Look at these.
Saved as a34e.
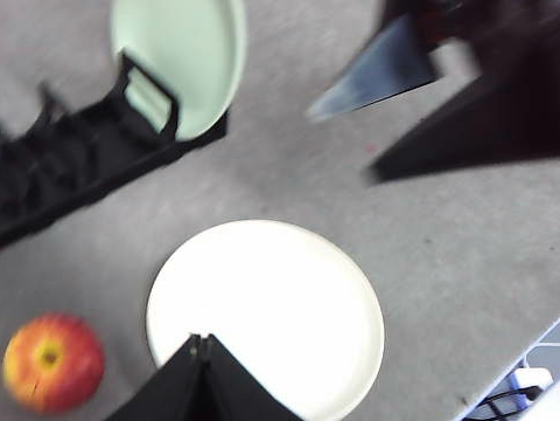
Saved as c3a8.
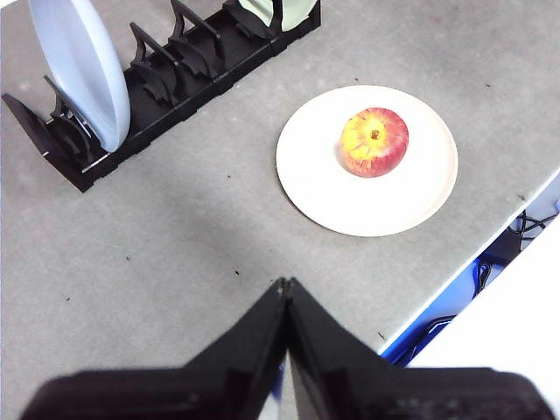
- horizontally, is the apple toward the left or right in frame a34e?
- Left.
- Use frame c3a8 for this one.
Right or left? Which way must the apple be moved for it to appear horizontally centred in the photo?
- Left.
